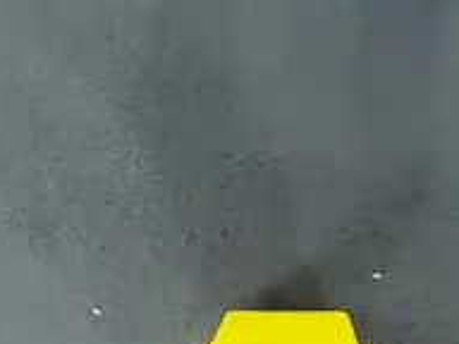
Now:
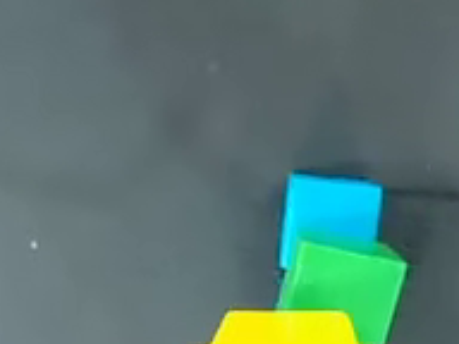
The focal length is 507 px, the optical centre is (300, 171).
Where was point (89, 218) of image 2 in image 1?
out of view
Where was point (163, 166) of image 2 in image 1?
out of view
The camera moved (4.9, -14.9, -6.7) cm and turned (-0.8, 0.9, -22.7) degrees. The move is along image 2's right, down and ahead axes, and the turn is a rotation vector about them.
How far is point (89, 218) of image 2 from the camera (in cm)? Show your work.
Same point in image 1: out of view, so can't triangulate
Depth by eye ≈ 18.9 cm
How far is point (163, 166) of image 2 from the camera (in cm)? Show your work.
Same point in image 1: out of view, so can't triangulate
Depth by eye ≈ 18.9 cm
